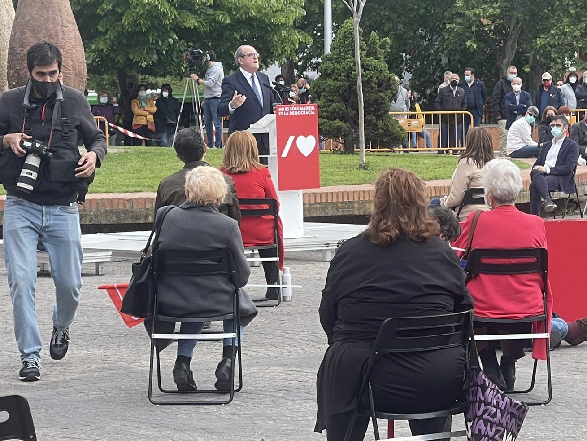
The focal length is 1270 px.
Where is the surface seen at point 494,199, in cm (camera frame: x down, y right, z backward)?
(-12, 115, -725)

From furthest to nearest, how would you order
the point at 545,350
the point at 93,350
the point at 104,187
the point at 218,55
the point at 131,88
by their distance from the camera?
the point at 218,55
the point at 131,88
the point at 104,187
the point at 93,350
the point at 545,350

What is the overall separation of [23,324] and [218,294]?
1359mm

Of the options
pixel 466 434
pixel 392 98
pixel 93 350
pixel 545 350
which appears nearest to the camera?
pixel 466 434

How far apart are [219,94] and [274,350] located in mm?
15300

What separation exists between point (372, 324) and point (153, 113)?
24187mm

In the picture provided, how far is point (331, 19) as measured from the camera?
36137 millimetres

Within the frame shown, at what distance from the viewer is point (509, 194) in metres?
7.23

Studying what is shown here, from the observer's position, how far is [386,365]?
5.07 metres

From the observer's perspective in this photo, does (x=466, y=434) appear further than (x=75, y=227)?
No

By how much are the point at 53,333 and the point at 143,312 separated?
1.41 meters

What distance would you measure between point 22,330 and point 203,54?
84.6 ft

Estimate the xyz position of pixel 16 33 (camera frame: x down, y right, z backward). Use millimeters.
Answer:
(-2882, -4261, -19475)

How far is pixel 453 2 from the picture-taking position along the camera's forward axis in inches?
1631

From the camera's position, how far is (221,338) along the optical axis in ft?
23.9

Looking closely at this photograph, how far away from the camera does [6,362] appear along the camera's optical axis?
853cm

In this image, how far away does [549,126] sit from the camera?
1837 cm

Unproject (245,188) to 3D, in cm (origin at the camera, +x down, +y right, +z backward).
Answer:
(-26, -39, -1038)

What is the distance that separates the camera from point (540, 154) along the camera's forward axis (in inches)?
671

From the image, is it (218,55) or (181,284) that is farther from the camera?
(218,55)

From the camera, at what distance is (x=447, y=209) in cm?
823

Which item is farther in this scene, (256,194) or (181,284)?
(256,194)

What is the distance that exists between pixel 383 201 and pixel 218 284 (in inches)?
83.6
